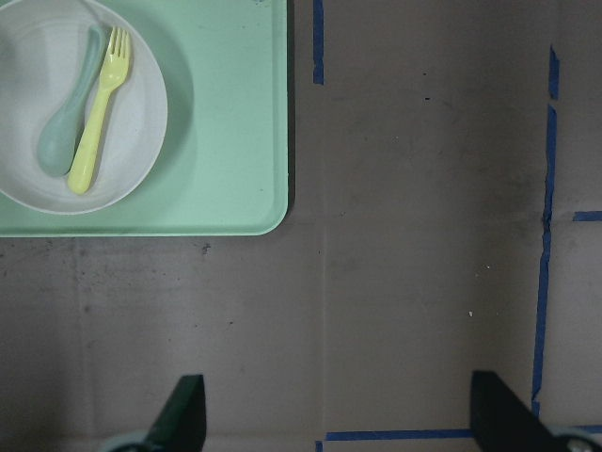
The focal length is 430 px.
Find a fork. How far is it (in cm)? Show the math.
Position in the image: (116, 65)
Edges: (77, 193), (125, 31)
Apparent span = sqrt((125 - 77)**2 + (193 - 31)**2) = 169 px
Physical span ~ 16.2 cm
Distance from the camera = focal length * physical span / apparent span = 430 * 16.2 / 169 = 41.2 cm
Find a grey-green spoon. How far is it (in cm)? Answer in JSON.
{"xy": [57, 145], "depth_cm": 42.2}
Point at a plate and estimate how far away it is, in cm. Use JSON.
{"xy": [42, 33], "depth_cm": 41.0}
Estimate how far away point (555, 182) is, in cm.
44.7
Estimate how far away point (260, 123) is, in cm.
42.9
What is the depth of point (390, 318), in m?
0.457
